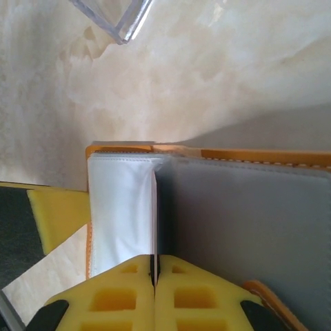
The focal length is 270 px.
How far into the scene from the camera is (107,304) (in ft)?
0.231

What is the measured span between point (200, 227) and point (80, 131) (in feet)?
0.361

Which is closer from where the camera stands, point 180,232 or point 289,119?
point 289,119

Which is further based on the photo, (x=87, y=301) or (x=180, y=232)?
(x=180, y=232)

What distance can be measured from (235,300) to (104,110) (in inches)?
4.82

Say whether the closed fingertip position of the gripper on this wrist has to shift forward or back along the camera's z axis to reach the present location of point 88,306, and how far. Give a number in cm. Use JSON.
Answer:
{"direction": "back", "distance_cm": 3.2}

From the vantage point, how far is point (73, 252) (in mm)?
200

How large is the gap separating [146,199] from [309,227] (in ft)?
0.230

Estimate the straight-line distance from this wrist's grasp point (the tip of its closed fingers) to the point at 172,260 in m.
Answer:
0.012

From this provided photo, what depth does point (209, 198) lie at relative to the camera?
0.103 meters

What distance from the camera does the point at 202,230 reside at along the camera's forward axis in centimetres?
10.6

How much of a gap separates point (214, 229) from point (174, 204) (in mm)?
21

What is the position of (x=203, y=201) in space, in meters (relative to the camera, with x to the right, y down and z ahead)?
(0.015, 0.014, 0.105)

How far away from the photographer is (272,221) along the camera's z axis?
3.38 inches

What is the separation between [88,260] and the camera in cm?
17.6

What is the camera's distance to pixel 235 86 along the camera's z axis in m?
0.096

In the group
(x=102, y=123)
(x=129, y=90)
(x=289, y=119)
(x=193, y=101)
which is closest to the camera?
(x=289, y=119)

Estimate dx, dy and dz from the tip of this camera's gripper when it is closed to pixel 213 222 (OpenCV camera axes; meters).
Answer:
(0.021, -0.015, 0.009)

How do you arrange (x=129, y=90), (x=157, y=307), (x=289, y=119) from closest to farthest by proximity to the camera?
(x=157, y=307), (x=289, y=119), (x=129, y=90)

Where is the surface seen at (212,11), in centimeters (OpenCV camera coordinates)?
(1.7, -5.6, 10.0)

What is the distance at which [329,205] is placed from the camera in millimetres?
74

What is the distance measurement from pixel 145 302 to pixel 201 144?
2.52 inches

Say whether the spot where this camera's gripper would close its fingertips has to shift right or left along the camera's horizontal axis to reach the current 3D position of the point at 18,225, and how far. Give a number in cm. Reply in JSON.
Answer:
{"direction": "left", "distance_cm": 7.0}

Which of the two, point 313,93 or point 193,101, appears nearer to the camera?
point 313,93

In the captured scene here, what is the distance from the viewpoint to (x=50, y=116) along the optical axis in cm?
20.8

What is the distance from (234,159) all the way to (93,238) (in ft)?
0.321

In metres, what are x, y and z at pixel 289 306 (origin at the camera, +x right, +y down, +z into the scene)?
(0.039, 0.044, 0.085)
